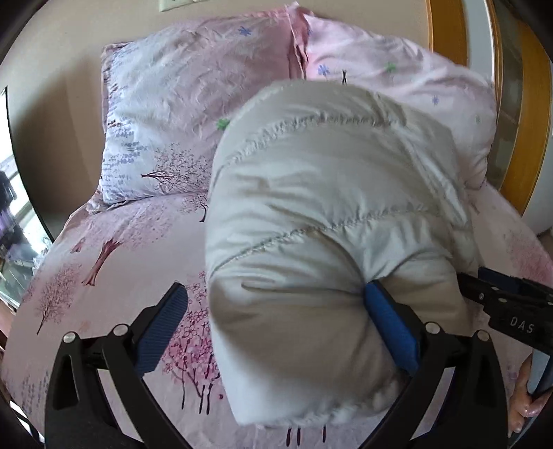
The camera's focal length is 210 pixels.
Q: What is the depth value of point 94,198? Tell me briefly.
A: About 36 cm.
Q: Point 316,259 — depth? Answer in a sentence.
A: The depth is 10 cm.
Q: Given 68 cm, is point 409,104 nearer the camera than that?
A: yes
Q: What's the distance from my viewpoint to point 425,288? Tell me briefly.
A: 9 cm, roughly.
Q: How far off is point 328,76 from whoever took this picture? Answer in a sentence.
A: The camera is 32 cm from point 328,76.
